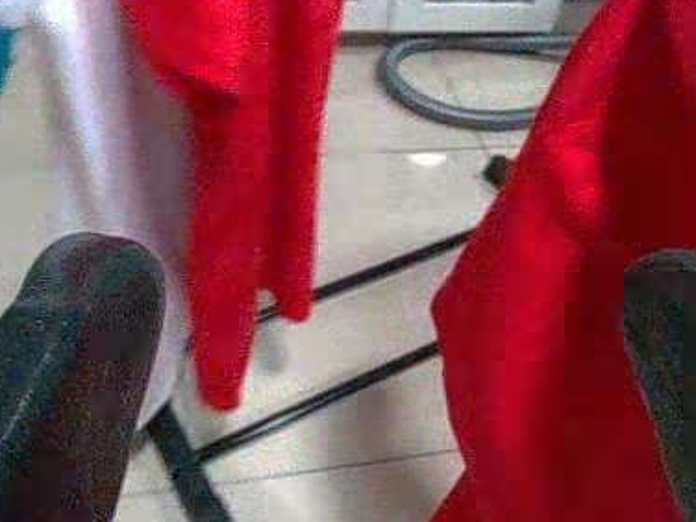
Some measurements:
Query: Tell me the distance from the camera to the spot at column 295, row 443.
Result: About 81.7 centimeters.
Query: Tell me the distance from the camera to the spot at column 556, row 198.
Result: About 30.4 centimeters.
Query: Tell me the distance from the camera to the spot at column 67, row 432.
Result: About 7.0 centimeters.
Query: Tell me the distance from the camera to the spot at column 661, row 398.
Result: About 9.4 centimeters.
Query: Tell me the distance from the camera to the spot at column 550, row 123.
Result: About 31.0 centimeters.
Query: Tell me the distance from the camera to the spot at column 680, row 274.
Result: About 9.2 centimeters.
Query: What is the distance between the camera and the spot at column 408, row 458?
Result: About 82.5 centimeters.
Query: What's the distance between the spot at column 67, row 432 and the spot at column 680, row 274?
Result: About 7.1 centimeters.
